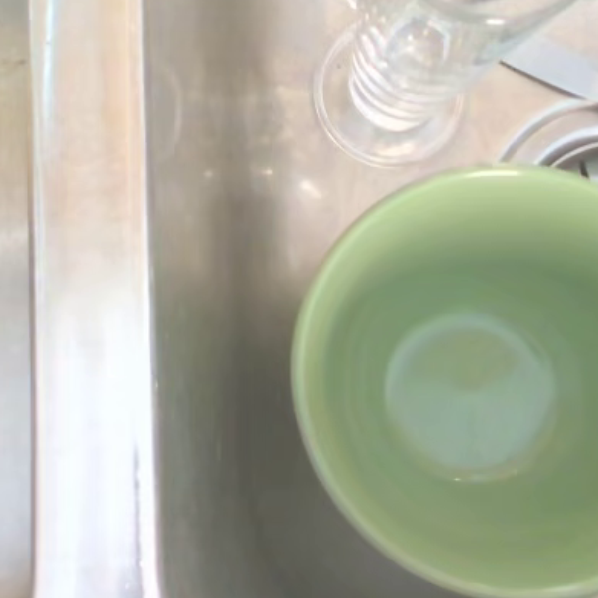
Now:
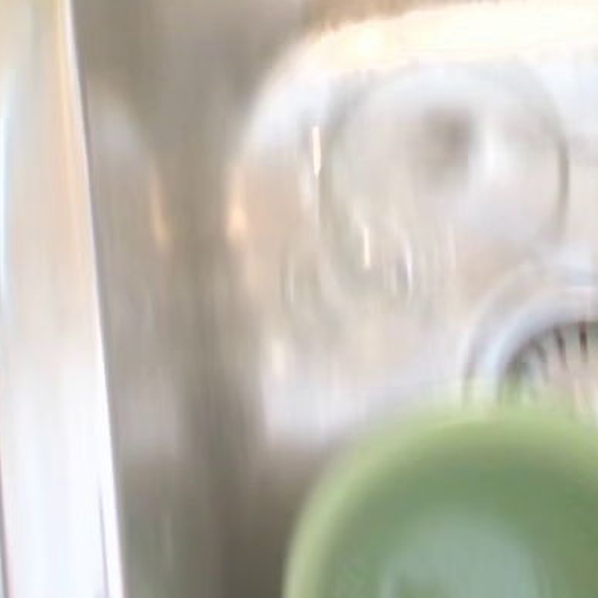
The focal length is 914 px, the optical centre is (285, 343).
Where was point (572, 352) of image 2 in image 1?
[594, 185]
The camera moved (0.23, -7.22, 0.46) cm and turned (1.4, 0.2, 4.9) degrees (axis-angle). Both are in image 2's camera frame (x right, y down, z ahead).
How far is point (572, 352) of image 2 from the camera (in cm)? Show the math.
In image 1: (594, 185)
Lens distortion: small
With the camera's turn undone = (594, 185) rotated by (-1.4, -0.2, -4.9) degrees = (576, 183)
Parallax in y = 183 - 352 = -169 px
Pixels from centre = 183 - 343 = -160 px
Depth = (focal length * move down - pixels from centre * move ahead) / parallax = (914 * (-7.22) - (-160) * 0.46) / (-169) = (-6599.08 - (-73.6)) / (-169) = -6525.48 / (-169) = 38.6 cm
